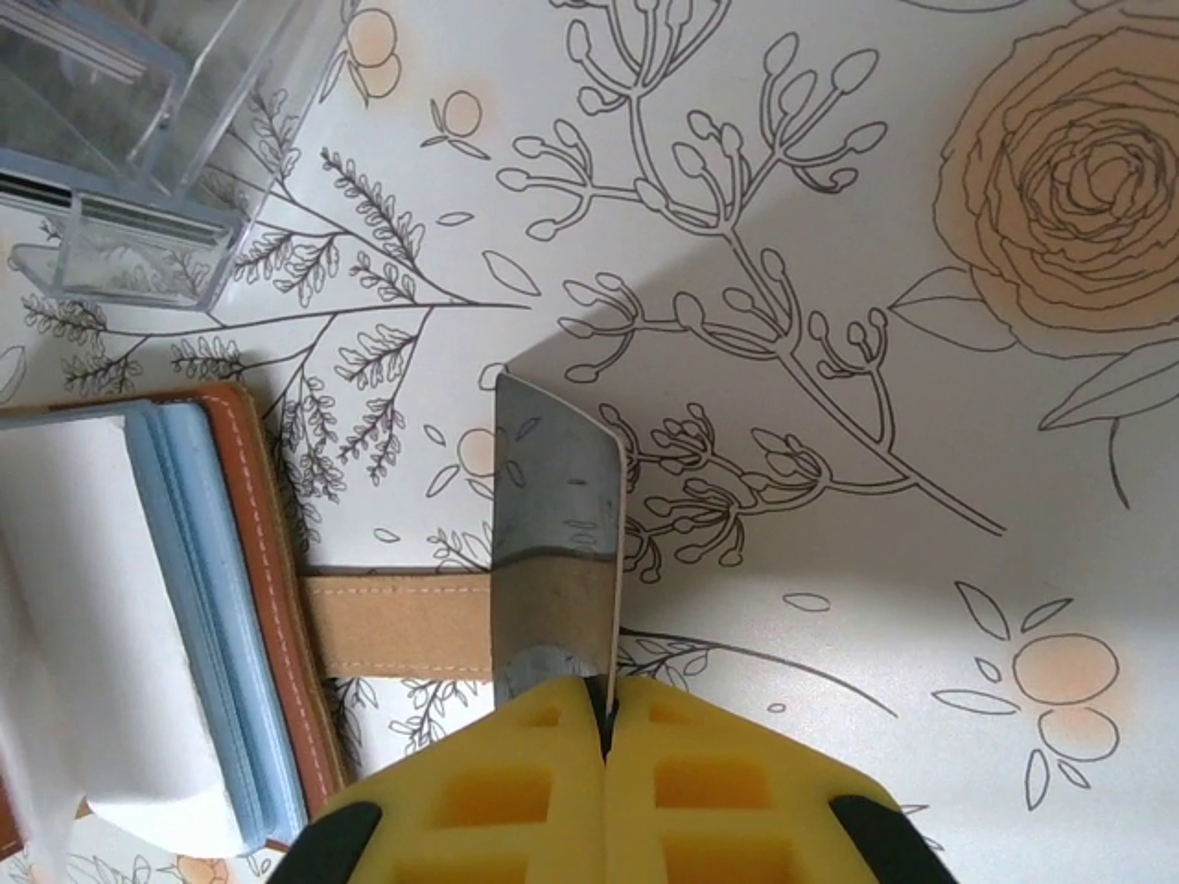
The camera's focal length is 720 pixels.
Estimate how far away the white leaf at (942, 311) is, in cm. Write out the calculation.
Physical size ≈ 1.2 cm
Opposite edges: (919, 280), (972, 349)
Apparent size = √((972 - 919)² + (349 - 280)²) = 87 px
Depth = focal length × physical size / apparent size = 720 × 1.2 / 87 = 9.9 cm
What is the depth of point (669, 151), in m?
0.103
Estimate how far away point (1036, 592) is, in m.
0.099
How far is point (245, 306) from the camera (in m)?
0.136
